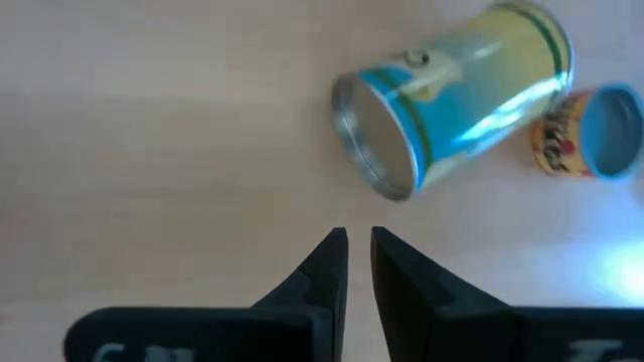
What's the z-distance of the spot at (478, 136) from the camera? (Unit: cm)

Roughly 14.5 centimeters.

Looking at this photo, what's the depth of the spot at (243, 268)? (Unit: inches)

It's 7.1 inches away.

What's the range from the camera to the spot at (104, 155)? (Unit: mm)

The spot at (104, 155) sits about 158 millimeters away.

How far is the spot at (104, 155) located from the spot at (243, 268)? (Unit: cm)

roughly 9.1 centimeters

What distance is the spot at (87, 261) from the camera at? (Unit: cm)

Maybe 15.9 centimeters.

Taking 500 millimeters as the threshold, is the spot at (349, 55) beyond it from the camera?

No.

